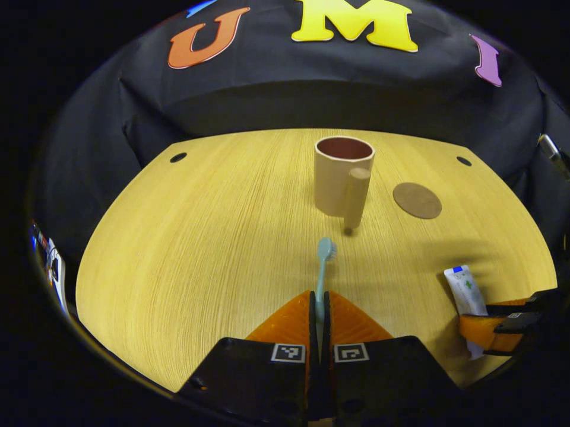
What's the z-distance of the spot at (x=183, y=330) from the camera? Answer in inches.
It's about 7.3 inches away.

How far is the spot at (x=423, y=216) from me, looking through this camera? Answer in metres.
The depth is 0.268 metres.

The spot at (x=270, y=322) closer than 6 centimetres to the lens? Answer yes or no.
No

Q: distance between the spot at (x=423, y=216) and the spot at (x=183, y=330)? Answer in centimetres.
My estimate is 43.3 centimetres.

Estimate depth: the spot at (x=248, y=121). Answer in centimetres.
59.5 centimetres or so.

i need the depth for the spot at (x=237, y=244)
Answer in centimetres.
Somewhere near 28.3 centimetres.

